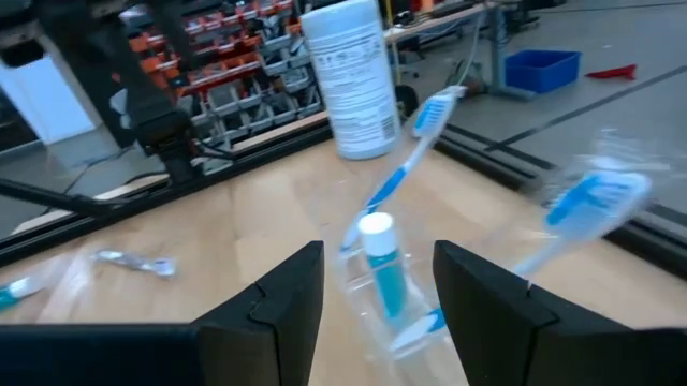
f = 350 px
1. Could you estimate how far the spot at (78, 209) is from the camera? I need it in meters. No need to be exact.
0.54
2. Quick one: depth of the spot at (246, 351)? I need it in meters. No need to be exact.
0.05
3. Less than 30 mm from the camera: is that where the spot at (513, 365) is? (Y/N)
N
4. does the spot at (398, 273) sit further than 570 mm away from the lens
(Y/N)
N
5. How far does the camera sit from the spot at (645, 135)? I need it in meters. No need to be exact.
1.83
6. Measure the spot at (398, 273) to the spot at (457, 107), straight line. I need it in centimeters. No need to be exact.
288
